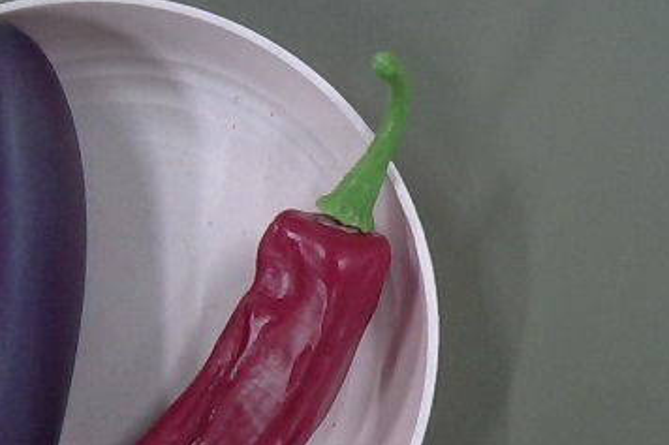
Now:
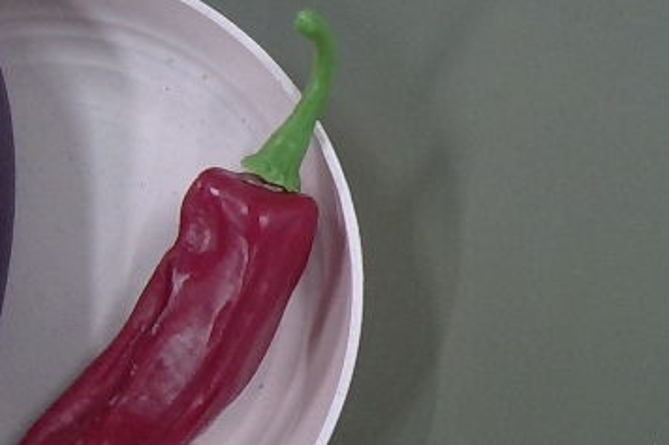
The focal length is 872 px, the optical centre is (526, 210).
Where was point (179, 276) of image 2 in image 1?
[257, 321]
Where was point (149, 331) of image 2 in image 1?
[227, 376]
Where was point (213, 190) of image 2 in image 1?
[290, 234]
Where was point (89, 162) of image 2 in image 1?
[157, 201]
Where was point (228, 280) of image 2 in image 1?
[306, 324]
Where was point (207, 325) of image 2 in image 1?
[286, 369]
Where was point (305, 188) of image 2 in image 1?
[378, 227]
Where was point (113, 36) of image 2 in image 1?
[179, 74]
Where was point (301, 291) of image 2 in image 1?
[373, 329]
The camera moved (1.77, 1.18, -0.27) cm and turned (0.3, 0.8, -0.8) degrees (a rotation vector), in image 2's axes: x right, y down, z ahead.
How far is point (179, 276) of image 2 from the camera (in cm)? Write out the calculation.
In image 1: (257, 321)
Lens distortion: small
Without the rotation = (257, 321) rotated by (-0.3, -0.8, 0.8) degrees = (242, 322)
Parallax in x = 242 - 179 = 63 px
Pixels from centre = 242 - 526 = -284 px
Depth = (focal length · move right - pixels from centre · move ahead) / parallax = (872 · 1.77 - (-284) · (-0.27)) / 63 = (1543.44 - 76.68) / 63 = 1466.76 / 63 = 23.3 cm
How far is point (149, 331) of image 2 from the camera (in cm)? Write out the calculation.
In image 1: (227, 376)
Lens distortion: small
Without the rotation = (227, 376) rotated by (-0.3, -0.8, 0.8) degrees = (211, 377)
Parallax in x = 211 - 149 = 62 px
Pixels from centre = 211 - 526 = -315 px
Depth = (focal length · move right - pixels from centre · move ahead) / parallax = (872 · 1.77 - (-315) · (-0.27)) / 62 = (1543.44 - 85.05) / 62 = 1458.39 / 62 = 23.5 cm
